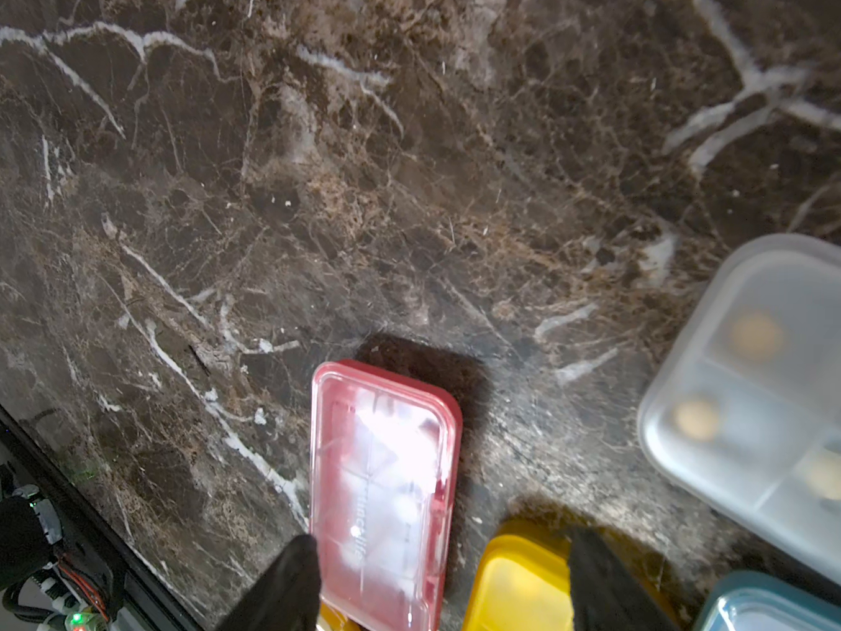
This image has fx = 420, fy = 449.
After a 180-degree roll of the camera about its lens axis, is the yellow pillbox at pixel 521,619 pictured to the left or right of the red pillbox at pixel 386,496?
left

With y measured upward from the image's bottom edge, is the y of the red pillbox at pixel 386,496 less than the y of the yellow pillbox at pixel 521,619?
no

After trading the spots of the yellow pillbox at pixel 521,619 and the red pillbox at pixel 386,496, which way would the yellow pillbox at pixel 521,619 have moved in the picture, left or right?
left

